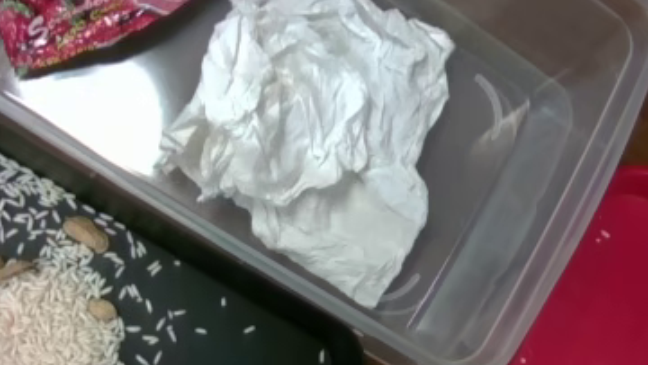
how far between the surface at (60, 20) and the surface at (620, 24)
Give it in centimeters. 26.5 cm
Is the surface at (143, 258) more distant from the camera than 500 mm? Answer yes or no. no
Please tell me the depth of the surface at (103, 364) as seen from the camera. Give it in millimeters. 277 mm
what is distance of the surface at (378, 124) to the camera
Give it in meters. 0.301 m
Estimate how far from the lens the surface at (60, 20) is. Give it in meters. 0.301 m
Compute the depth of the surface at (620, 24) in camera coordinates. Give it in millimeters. 255 mm
